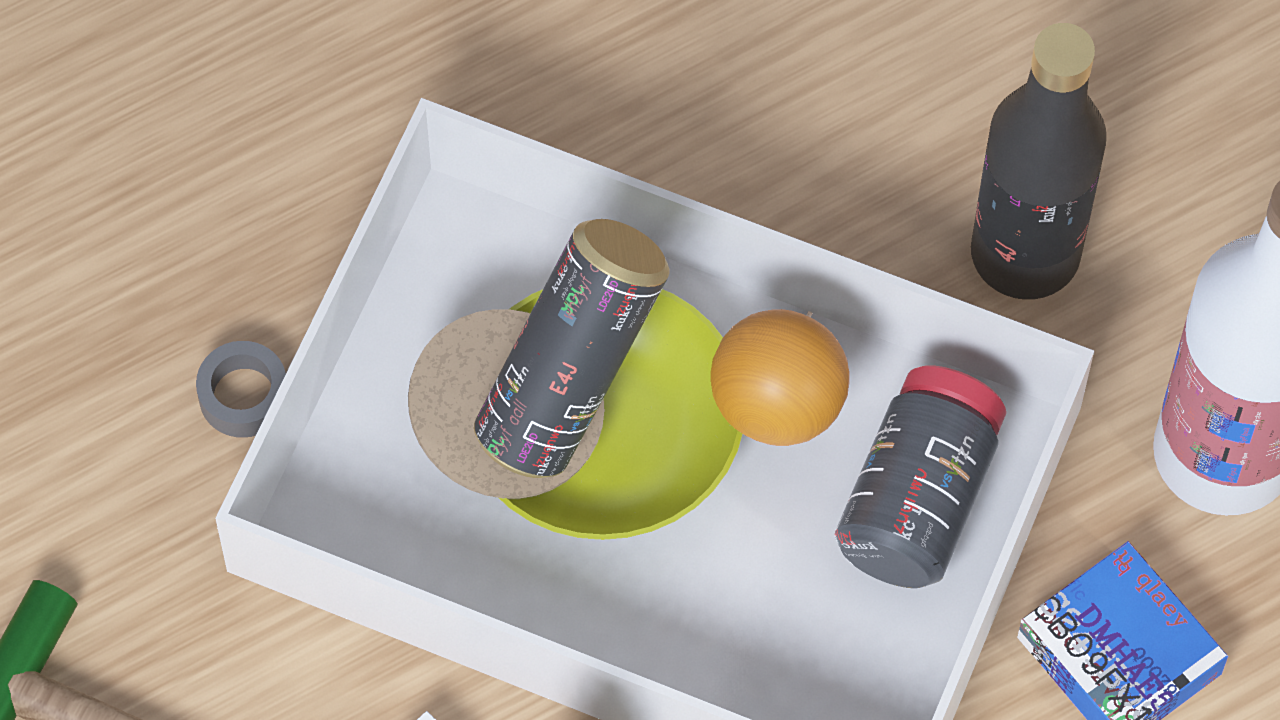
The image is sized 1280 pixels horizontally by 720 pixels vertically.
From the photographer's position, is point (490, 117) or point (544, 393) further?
point (490, 117)

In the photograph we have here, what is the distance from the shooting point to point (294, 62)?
8.191 ft

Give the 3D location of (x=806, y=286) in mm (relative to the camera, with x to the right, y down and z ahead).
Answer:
(88, -39, 2407)

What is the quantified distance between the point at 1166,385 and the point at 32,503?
60.5cm

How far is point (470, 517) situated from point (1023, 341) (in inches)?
11.97

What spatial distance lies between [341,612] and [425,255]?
0.211m

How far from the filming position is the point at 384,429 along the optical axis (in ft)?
7.890

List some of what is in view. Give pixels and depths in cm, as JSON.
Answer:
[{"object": "box", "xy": [1122, 642], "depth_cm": 233.0}]

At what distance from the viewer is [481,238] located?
8.040 ft

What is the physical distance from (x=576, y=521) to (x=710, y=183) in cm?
21.9

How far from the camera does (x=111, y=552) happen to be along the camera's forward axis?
2379 mm

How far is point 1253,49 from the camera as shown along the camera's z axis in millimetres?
2502

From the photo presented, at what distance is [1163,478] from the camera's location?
2.397 meters

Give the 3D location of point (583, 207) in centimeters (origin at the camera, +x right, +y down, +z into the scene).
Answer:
(-3.0, -8.2, 243.2)

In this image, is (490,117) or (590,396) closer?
(590,396)

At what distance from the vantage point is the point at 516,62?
249.7 centimetres

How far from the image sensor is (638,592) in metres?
2.368
